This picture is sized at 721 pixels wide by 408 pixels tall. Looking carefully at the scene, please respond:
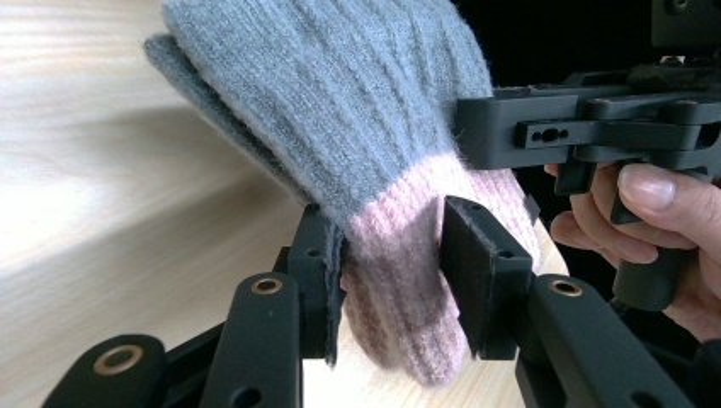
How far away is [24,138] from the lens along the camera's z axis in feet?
0.409

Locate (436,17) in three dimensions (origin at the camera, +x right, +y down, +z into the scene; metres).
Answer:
(0.028, -0.069, 0.136)

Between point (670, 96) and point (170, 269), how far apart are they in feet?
0.627

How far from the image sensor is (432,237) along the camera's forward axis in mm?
96

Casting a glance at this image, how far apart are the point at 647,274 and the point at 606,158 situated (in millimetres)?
89

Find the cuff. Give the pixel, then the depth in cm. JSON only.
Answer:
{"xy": [400, 281], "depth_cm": 9.0}

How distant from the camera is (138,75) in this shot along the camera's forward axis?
6.22 inches

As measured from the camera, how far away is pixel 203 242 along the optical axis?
5.89 inches

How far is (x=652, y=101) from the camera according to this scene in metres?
0.123

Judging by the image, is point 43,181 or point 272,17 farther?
point 43,181

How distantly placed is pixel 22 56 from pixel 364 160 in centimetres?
13.8

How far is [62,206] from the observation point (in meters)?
0.124

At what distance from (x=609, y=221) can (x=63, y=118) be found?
0.232 metres

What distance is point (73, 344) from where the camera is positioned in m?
0.113

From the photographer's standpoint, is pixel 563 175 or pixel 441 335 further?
pixel 563 175

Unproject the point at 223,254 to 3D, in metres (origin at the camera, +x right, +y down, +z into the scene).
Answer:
(-0.057, 0.021, 0.153)

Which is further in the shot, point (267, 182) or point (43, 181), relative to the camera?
point (267, 182)

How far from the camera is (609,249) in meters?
0.181
